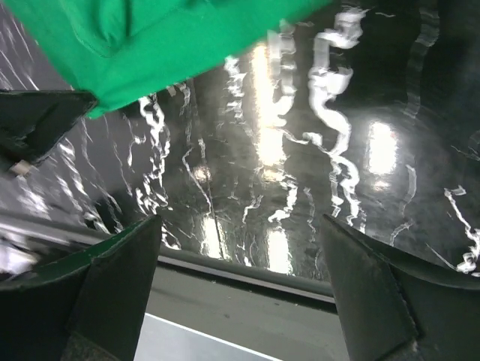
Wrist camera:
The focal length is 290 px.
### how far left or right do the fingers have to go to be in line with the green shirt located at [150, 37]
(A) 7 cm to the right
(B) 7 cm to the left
B

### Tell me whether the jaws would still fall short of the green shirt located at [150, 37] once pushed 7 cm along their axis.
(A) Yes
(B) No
A

